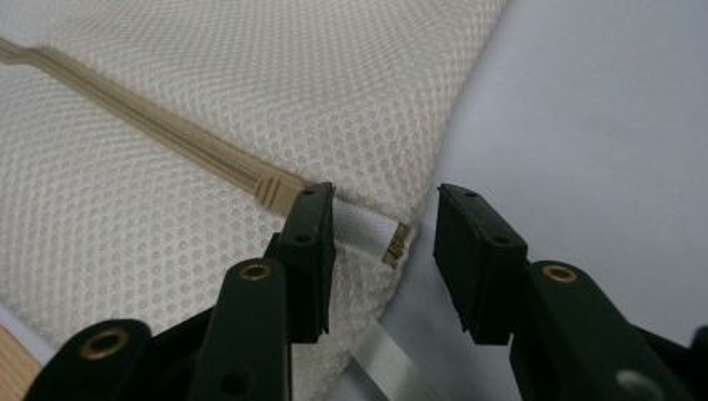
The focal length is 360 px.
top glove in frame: No.
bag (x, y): 207,107
